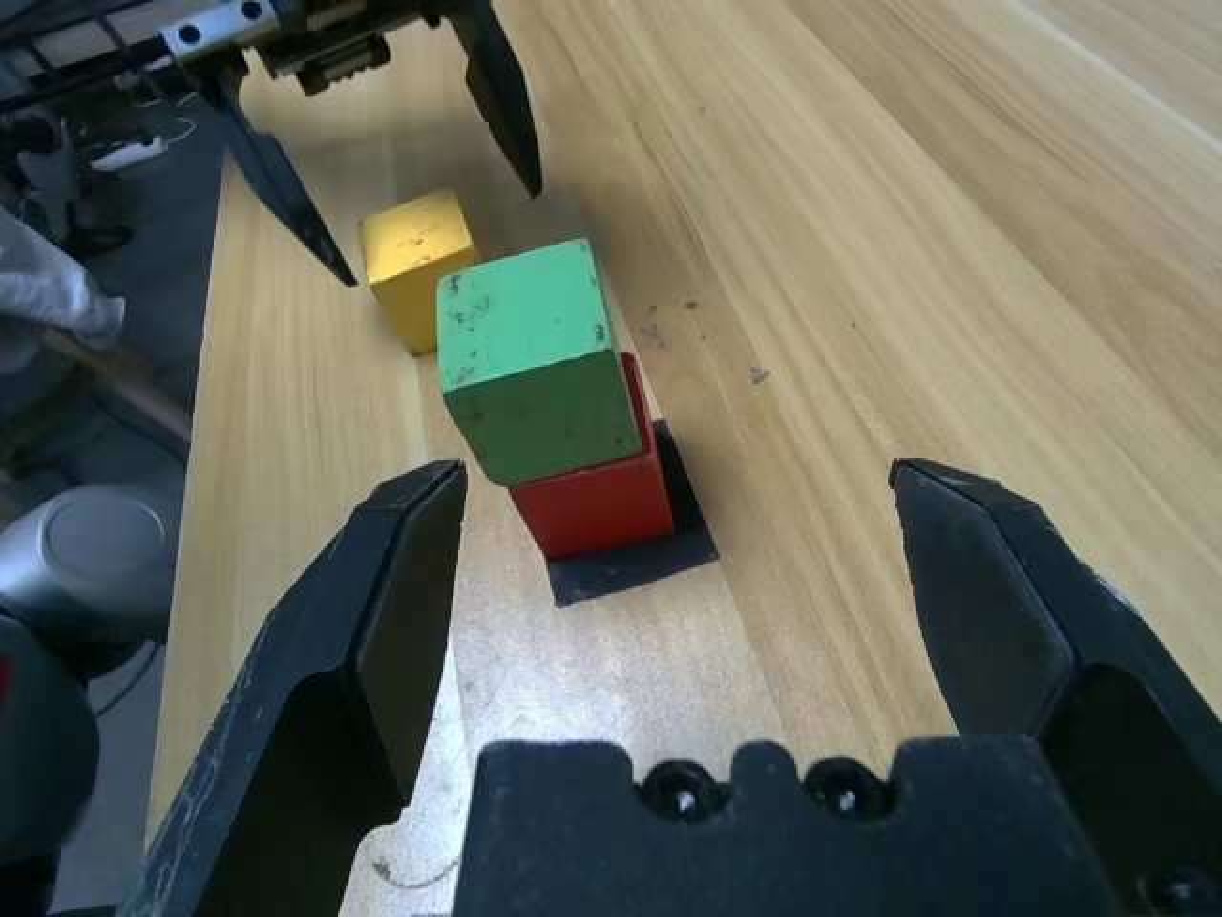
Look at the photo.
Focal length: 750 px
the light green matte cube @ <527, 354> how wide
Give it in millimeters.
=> about 40 mm
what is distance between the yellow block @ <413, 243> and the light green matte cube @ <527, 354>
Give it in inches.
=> about 5.0 in
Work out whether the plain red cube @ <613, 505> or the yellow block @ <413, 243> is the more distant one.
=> the yellow block
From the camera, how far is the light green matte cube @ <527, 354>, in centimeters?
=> about 16.9 cm
